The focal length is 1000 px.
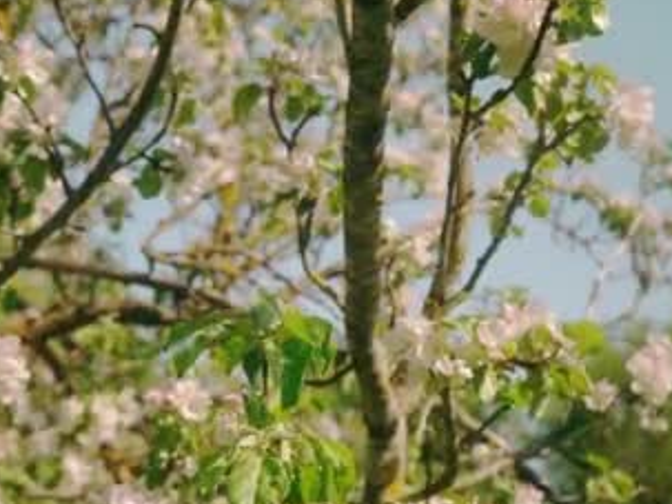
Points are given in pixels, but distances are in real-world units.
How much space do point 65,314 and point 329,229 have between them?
1520mm

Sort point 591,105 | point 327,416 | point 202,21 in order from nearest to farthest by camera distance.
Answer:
point 591,105 → point 202,21 → point 327,416

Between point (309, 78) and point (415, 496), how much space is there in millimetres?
1332

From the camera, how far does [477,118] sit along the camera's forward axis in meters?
2.43

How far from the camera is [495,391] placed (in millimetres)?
2324

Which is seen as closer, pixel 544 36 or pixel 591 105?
pixel 544 36

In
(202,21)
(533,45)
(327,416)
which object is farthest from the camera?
(327,416)

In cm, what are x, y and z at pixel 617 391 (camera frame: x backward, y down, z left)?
(-341, 46, -92)

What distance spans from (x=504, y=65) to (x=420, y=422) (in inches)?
43.1

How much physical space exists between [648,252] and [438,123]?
61.9 inches

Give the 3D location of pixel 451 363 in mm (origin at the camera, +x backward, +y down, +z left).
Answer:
(-2283, 250, -257)

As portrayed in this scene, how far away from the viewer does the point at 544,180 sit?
300cm

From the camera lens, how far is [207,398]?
3.00m

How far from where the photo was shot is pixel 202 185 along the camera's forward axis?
518 centimetres

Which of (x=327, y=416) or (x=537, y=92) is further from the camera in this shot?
(x=327, y=416)

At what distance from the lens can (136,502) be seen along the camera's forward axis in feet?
10.4

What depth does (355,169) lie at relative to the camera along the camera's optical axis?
2062mm

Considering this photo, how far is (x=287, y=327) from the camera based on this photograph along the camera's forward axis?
5.63 ft

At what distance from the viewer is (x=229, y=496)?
1.66 meters

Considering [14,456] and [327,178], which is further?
[14,456]

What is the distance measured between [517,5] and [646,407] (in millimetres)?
2054

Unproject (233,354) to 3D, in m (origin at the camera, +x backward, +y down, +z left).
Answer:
(-1.74, 0.18, 0.18)

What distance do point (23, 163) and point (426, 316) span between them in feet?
5.21
